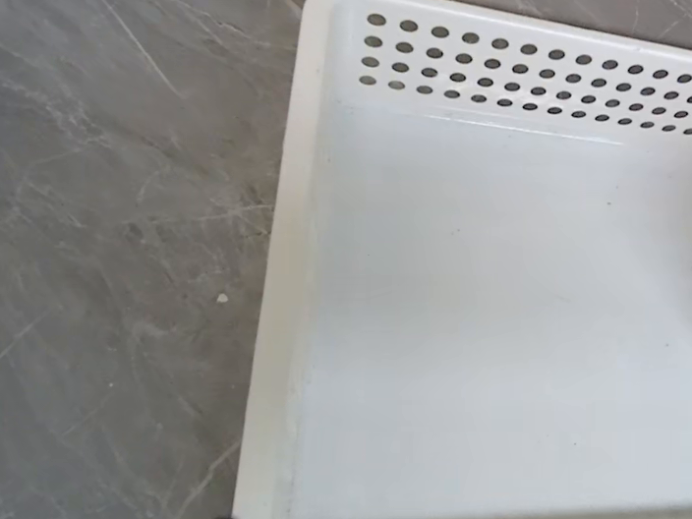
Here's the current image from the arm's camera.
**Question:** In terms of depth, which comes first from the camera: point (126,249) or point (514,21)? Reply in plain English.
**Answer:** Between point (126,249) and point (514,21), the lens is nearest to point (514,21).

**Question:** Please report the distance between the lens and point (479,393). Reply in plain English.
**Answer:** The scene depth at point (479,393) is 0.328 m.

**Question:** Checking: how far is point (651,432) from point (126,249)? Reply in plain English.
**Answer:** Point (651,432) and point (126,249) sit about 0.266 m from each other.

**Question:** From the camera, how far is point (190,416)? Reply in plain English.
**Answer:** The range from the camera to point (190,416) is 0.325 m.

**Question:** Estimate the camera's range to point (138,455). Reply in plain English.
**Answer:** The depth of point (138,455) is 0.320 m.

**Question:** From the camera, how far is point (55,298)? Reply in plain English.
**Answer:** Point (55,298) has a depth from the camera of 0.338 m.

